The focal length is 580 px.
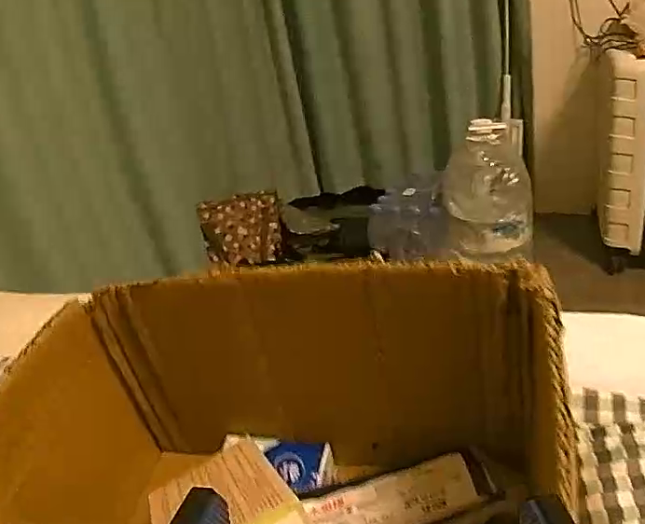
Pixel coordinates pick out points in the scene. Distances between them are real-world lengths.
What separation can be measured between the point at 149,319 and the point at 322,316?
4.16 inches

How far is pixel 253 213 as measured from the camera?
1.85 meters

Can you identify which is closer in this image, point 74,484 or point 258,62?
point 74,484

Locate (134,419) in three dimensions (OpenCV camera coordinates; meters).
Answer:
(-0.130, 0.103, 0.369)

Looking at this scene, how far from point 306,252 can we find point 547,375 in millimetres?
1663

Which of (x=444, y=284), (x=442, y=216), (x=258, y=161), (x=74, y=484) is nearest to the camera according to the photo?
(x=444, y=284)

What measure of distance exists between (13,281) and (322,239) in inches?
41.93

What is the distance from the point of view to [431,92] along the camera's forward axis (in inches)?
78.15

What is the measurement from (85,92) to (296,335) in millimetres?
1168

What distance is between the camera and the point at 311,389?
0.33 metres

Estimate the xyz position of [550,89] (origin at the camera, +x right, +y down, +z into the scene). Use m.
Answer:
(0.738, -0.596, 1.759)

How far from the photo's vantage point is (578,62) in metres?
1.67

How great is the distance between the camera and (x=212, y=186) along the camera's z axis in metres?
1.85

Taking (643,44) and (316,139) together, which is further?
(316,139)

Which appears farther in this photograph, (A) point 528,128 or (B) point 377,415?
(A) point 528,128

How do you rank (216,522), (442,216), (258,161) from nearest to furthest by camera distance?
(216,522) → (442,216) → (258,161)

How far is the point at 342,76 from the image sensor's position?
6.787 feet

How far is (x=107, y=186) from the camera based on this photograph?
1.33m

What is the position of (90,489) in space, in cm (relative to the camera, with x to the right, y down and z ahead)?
(-14.8, 13.6, 31.8)

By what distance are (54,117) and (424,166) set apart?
1.38m

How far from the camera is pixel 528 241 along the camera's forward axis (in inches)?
61.21

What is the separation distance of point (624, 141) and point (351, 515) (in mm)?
1408

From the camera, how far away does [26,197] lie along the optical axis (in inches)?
43.39
